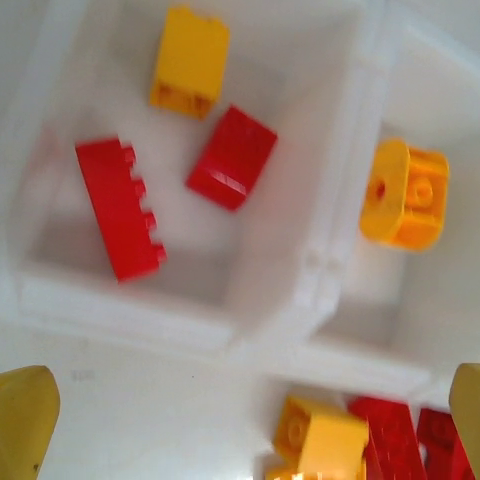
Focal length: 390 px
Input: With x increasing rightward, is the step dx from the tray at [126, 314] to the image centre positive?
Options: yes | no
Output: yes
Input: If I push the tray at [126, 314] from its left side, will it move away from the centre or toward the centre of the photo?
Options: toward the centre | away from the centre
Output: toward the centre
